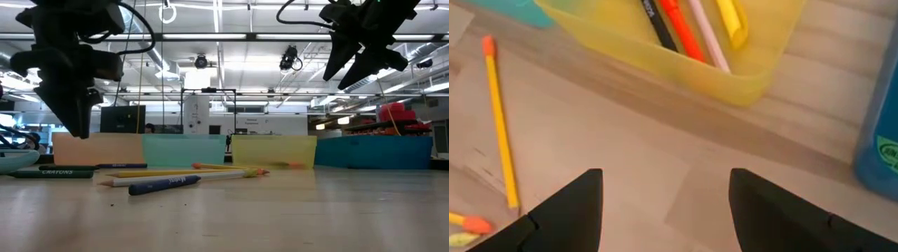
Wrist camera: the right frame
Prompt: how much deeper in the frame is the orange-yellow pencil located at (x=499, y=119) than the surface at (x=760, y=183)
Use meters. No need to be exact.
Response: 0.20 m

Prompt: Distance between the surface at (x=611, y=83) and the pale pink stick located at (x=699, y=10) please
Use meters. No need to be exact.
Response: 0.09 m

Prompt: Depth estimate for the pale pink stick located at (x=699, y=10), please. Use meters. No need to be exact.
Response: 0.30 m

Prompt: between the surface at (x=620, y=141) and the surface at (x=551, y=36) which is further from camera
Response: The surface at (x=551, y=36)

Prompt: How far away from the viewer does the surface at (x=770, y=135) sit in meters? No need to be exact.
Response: 0.27 m

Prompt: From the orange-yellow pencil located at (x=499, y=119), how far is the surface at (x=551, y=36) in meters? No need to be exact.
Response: 0.09 m

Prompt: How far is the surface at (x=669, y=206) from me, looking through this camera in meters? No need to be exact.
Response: 0.26 m

